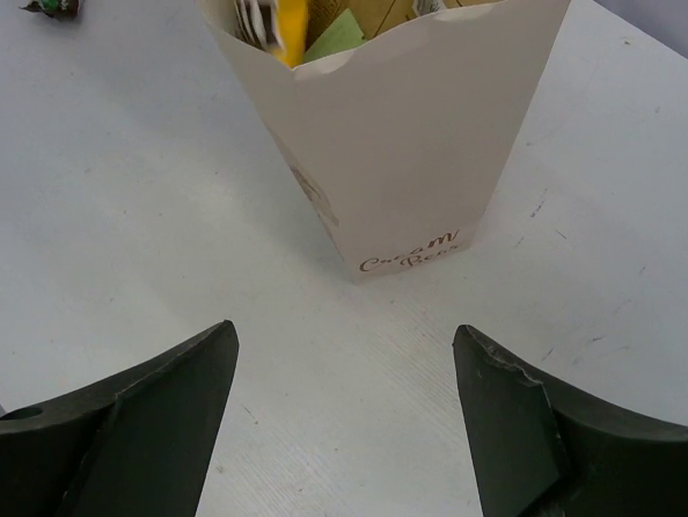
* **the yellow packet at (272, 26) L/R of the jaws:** left
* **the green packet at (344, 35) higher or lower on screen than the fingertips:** higher
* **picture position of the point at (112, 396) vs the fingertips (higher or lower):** lower
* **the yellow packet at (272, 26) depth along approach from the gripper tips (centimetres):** 12.1
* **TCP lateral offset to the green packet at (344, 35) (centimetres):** left by 0.6
